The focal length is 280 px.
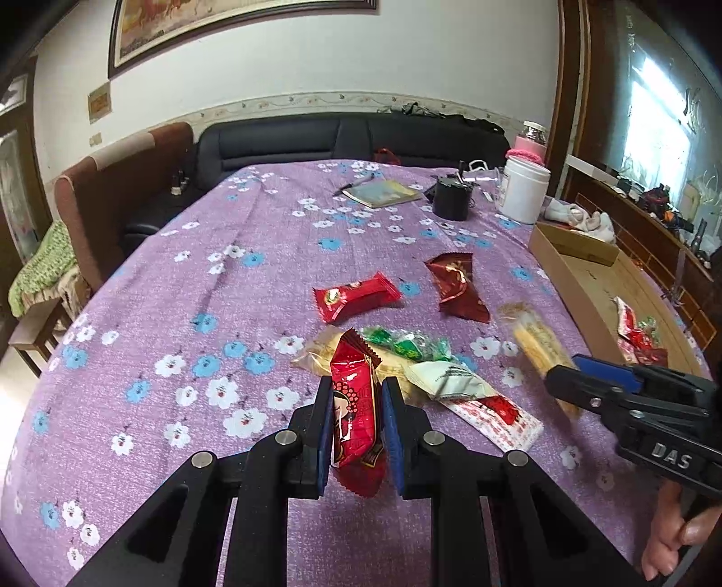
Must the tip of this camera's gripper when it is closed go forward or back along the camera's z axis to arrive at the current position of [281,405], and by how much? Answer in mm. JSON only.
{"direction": "forward", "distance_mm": 34}

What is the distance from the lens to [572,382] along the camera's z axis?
115mm

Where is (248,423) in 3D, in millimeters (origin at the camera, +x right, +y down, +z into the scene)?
(-67, 69, 152)

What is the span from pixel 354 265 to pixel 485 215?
0.907 feet

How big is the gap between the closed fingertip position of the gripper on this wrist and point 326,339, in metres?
0.068

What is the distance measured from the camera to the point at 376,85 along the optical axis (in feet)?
3.914

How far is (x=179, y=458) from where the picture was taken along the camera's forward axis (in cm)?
12.6

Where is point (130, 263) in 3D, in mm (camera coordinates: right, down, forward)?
(-289, -61, 263)

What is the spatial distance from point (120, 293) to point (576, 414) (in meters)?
0.420

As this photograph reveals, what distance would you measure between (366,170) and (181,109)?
5.499 feet

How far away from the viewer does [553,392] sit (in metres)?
0.127

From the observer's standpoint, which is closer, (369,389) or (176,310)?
(369,389)

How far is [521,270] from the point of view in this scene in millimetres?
284

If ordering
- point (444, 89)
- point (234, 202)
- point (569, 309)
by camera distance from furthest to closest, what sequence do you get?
point (444, 89), point (234, 202), point (569, 309)

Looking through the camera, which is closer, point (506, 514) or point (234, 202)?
point (506, 514)

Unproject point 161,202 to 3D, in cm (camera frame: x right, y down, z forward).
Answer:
(-96.6, -54.0, 104.5)

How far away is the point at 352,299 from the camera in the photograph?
21.8 cm

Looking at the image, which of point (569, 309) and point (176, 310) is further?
point (569, 309)

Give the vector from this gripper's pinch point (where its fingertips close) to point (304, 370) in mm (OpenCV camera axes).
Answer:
(-35, 5, 53)

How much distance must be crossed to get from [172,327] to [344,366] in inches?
7.02

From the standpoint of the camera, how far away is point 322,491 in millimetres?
65

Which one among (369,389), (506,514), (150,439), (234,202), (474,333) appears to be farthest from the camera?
(234,202)

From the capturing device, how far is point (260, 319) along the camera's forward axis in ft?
0.718

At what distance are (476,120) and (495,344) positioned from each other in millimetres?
1636

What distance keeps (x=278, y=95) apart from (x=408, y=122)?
0.780m

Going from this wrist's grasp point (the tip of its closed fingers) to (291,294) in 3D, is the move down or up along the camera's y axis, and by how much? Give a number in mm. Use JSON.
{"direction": "up", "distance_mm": 50}

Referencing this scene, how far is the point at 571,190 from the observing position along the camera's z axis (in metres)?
1.040
